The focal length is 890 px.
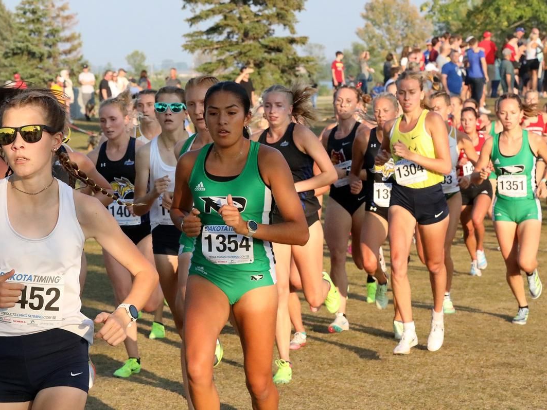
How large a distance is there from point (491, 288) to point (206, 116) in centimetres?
663

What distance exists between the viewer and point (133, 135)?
9665mm

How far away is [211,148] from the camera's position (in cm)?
505

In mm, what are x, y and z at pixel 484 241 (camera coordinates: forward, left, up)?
(14561, -3448, -596)

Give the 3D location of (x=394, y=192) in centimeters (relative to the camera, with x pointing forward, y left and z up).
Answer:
(773, -105, 11)

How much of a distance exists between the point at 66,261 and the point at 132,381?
11.5 feet

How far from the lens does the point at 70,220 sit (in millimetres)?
3604

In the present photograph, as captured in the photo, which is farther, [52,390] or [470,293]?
[470,293]

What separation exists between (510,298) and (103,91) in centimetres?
2251

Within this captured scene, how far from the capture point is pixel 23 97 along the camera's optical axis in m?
3.70

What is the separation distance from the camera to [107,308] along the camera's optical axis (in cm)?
974

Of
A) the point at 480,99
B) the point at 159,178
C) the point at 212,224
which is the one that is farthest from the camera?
the point at 480,99

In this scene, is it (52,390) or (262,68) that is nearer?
(52,390)

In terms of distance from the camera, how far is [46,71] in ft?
188

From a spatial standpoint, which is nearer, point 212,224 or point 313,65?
point 212,224

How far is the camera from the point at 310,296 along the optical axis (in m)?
7.64

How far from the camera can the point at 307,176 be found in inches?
295

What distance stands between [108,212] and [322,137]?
5907 mm

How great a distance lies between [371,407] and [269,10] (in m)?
39.5

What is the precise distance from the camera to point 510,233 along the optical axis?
347 inches

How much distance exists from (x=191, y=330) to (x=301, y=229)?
80 centimetres

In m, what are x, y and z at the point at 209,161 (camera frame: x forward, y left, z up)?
(4.96, 0.36, 0.24)

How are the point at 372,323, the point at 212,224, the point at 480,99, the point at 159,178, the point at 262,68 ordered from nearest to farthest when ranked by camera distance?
the point at 212,224
the point at 159,178
the point at 372,323
the point at 480,99
the point at 262,68
